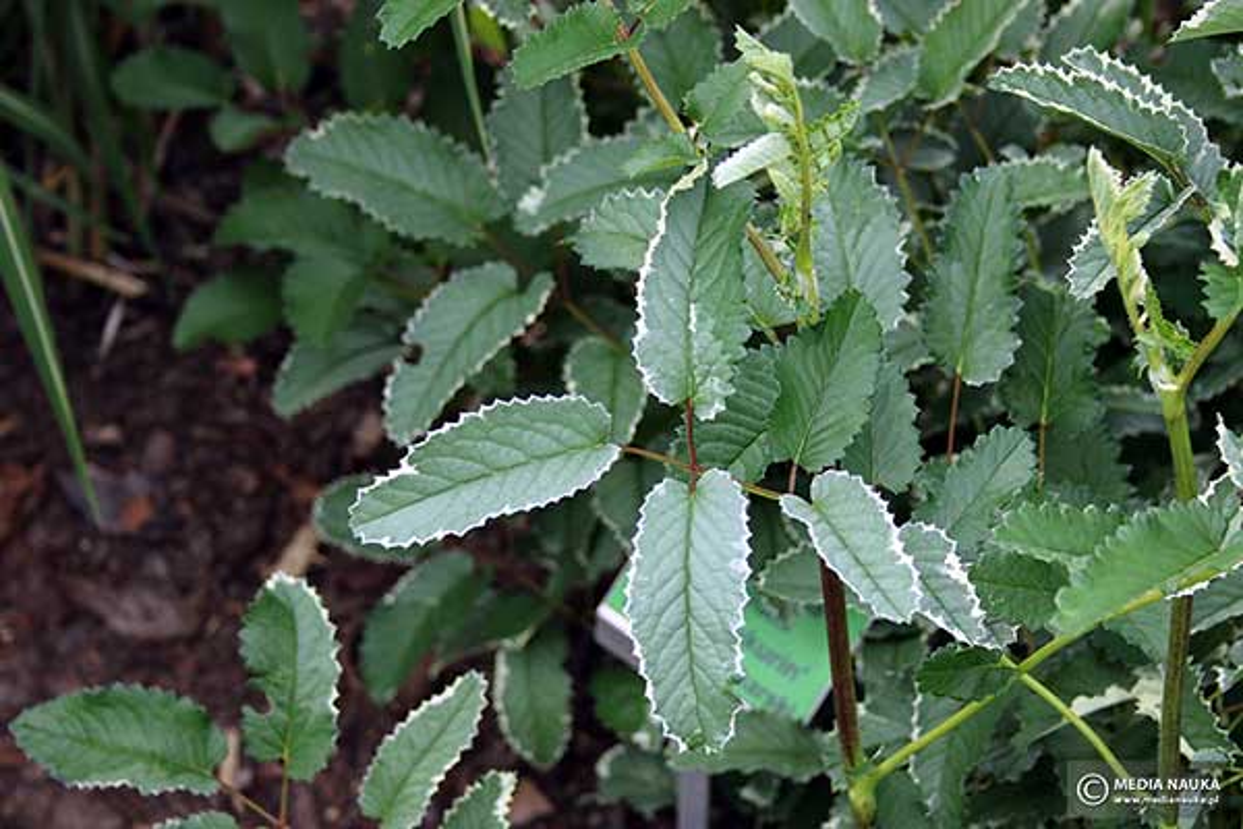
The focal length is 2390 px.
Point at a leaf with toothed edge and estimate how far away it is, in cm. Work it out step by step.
Pixel: (690, 606)
Edges: (688, 747), (690, 486)
Size in pixels = sqrt((690 - 688)^2 + (747 - 486)^2) = 261 px
Actual size: about 6.5 cm
Distance from the camera = focal length * actual size / size in pixels = 2390 * 6.5 / 261 = 59.5 cm
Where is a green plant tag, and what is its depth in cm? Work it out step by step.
Pixel: (763, 651)
Edges: (597, 616), (827, 668)
Size in pixels = sqrt((827 - 597)^2 + (668 - 616)^2) = 236 px
Actual size: about 7.6 cm
Distance from the camera = focal length * actual size / size in pixels = 2390 * 7.6 / 236 = 77.0 cm
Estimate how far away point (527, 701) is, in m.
0.879
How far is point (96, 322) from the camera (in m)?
1.036
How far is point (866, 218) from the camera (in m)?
0.677
